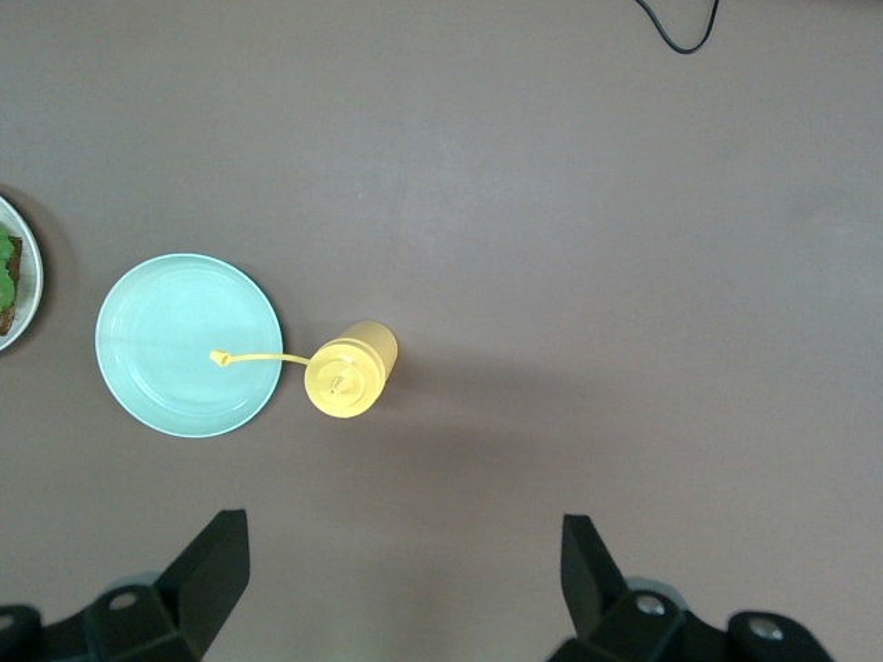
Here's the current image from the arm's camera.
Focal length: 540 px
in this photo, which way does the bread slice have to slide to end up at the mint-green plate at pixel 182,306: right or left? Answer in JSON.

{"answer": "right"}

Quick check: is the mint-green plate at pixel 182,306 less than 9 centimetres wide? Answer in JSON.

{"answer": false}

